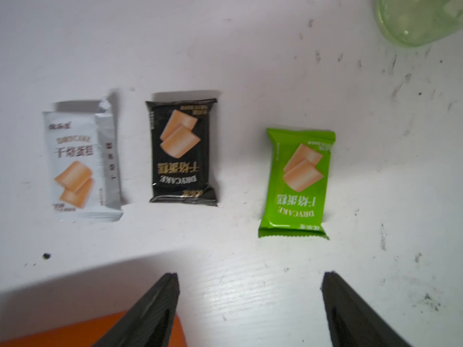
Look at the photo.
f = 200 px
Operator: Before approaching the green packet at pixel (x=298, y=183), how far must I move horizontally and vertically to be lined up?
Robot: right by 3.6 cm, up by 1.6 cm
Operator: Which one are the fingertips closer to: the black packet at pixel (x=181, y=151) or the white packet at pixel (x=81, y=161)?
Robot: the black packet
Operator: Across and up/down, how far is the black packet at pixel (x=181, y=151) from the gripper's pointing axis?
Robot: left by 5.0 cm, up by 3.6 cm
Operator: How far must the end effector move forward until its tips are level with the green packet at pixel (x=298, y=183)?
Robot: 6.4 cm
